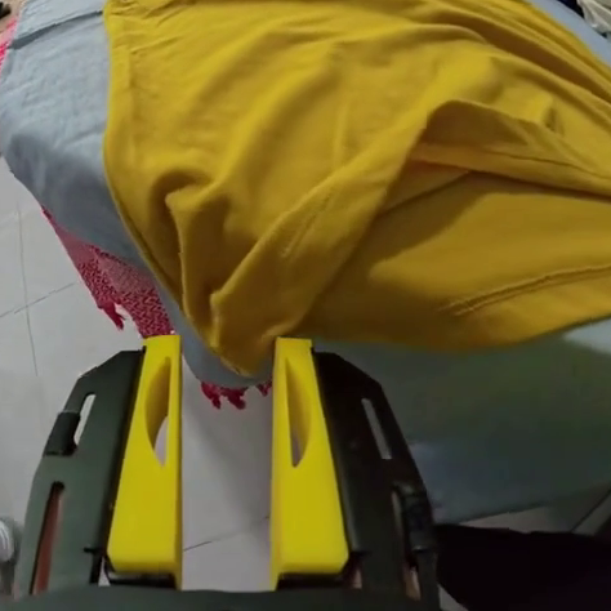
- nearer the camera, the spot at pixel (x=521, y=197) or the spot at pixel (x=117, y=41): the spot at pixel (x=521, y=197)
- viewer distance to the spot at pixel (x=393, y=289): 19 cm
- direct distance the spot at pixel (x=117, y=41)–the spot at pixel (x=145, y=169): 22 cm
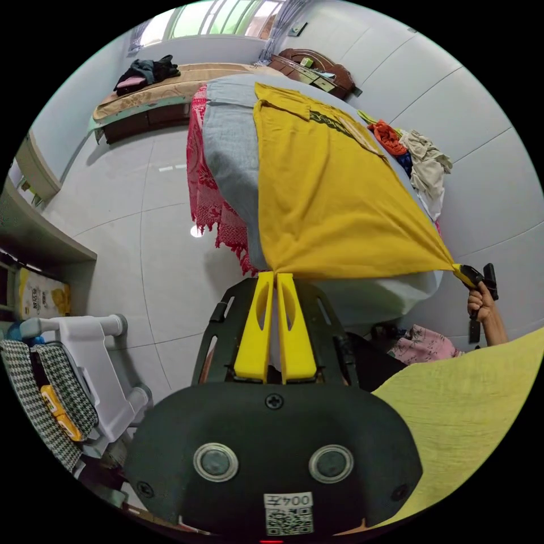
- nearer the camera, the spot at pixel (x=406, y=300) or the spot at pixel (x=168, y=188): the spot at pixel (x=406, y=300)
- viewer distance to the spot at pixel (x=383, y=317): 41 cm
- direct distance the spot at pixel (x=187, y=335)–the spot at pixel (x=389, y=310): 112 cm
